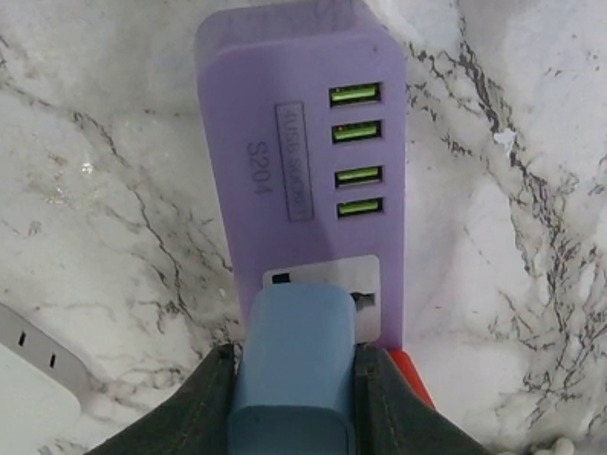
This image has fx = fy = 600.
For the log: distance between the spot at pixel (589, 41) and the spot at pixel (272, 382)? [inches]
about 5.5 inches
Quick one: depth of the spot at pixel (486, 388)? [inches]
about 10.1 inches
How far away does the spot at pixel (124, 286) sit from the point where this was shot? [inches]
about 7.9 inches
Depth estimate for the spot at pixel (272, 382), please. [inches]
about 4.7 inches
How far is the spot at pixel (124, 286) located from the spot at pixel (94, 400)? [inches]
about 2.2 inches
